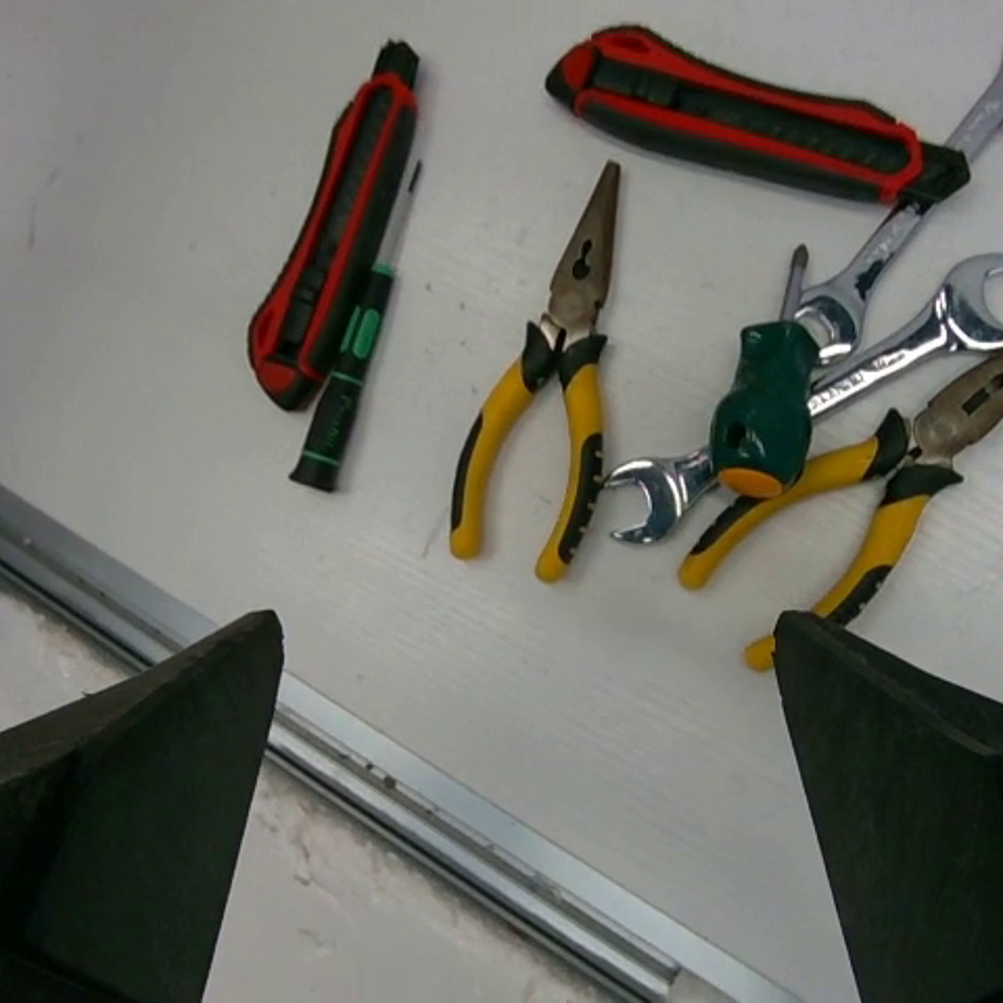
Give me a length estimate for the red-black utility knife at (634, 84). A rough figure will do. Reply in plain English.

A ruler laid along the red-black utility knife at (634, 84) would read about 15cm.

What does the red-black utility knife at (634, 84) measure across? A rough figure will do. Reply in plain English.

The width of the red-black utility knife at (634, 84) is 3cm.

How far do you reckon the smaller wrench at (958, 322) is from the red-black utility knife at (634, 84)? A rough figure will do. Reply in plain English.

A string stretched from the smaller wrench at (958, 322) to the red-black utility knife at (634, 84) would measure 15cm.

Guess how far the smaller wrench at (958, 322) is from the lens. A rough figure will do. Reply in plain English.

Along the camera's viewing axis, the smaller wrench at (958, 322) is 28cm out.

